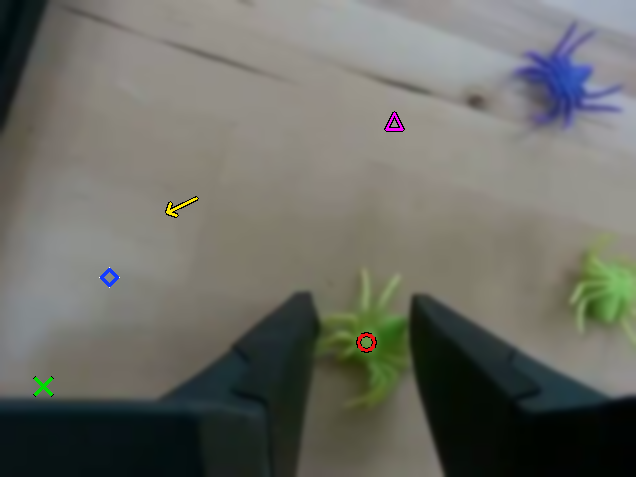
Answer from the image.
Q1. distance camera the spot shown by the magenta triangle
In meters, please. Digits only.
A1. 0.111

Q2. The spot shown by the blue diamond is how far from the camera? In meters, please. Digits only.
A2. 0.097

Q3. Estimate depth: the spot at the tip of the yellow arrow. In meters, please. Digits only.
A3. 0.100

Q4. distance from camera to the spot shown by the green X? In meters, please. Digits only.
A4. 0.093

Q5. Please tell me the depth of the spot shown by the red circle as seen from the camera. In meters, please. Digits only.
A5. 0.103

